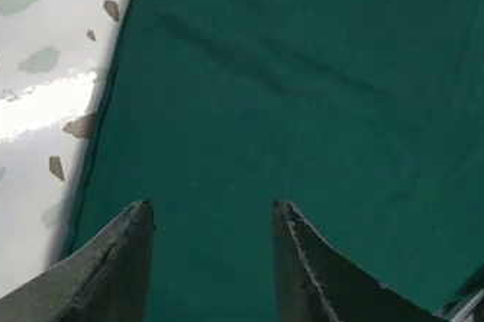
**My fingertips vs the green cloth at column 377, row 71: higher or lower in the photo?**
The fingertips are lower in the photo.

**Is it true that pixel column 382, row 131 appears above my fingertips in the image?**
Yes.

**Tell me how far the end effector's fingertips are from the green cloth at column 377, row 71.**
Around 9.7 inches, I'd say.

